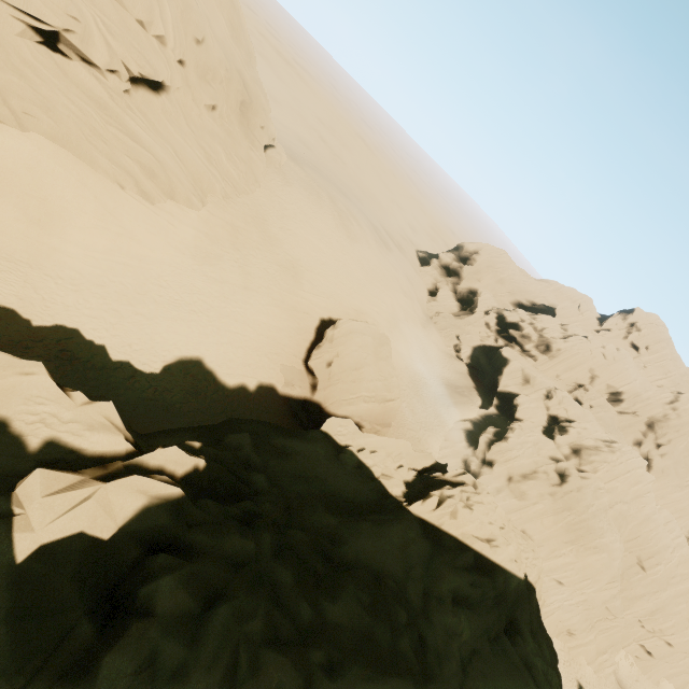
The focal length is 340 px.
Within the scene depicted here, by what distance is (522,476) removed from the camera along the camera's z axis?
34.8 metres

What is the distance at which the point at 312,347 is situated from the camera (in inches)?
1188

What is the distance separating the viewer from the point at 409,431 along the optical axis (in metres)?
36.0

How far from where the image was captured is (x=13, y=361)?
659cm

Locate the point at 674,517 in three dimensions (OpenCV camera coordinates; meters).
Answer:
(45.47, 23.81, 47.47)

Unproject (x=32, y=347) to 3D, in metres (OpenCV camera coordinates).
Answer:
(-14.97, 0.13, 16.55)

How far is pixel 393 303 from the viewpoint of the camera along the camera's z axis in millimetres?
47281

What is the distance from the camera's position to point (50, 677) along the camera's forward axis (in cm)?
407

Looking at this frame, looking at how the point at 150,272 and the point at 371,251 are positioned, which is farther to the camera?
the point at 371,251

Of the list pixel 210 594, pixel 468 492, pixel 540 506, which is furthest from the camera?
pixel 540 506

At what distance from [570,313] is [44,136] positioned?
241ft

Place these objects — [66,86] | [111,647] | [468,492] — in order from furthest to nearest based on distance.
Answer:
1. [66,86]
2. [468,492]
3. [111,647]

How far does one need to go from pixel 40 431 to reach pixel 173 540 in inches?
119

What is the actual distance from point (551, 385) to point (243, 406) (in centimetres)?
4398

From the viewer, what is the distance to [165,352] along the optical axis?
21.0 meters

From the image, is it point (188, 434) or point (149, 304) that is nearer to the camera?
point (188, 434)

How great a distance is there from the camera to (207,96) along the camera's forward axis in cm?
2639

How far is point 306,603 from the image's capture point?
746 cm

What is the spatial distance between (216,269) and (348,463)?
17.7 m

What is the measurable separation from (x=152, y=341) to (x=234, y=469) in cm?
1405

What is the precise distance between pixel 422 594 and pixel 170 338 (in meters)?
18.9

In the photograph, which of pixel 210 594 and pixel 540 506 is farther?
pixel 540 506

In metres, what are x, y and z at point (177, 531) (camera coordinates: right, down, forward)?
(-2.98, 3.32, 6.12)
